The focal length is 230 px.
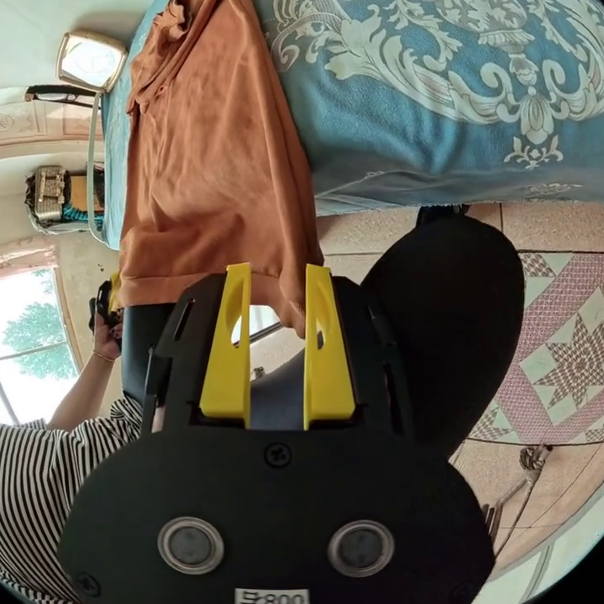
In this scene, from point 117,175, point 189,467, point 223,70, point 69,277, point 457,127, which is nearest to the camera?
point 189,467

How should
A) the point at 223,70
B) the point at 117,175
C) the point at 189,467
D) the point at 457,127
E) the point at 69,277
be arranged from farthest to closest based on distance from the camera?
the point at 69,277 > the point at 117,175 > the point at 223,70 > the point at 457,127 > the point at 189,467

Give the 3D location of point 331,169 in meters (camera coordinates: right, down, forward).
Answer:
(0.040, -0.164, 0.263)

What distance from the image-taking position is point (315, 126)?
205 millimetres

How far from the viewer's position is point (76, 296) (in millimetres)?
2722

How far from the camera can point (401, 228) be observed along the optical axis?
2.738ft

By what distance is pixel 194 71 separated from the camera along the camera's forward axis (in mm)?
220

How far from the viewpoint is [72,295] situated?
105.24 inches

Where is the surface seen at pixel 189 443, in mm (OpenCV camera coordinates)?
(-26, 35, 48)

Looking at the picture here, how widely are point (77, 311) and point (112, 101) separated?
3.507 metres

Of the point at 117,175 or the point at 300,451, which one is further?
the point at 117,175

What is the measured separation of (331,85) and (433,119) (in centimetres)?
10.7

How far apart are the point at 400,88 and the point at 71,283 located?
452.7 cm

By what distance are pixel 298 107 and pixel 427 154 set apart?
0.147 metres

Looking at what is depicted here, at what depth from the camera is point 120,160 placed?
76.1 centimetres

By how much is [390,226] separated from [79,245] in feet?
14.215

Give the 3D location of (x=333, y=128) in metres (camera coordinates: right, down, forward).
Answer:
(0.037, -0.175, 0.198)

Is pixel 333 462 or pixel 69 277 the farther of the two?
pixel 69 277

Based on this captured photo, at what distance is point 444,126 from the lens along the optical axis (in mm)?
149

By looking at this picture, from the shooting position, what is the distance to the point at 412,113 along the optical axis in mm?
154

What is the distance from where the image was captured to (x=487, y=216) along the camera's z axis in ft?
2.111

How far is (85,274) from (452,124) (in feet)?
14.869

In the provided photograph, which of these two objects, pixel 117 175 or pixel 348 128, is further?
pixel 117 175
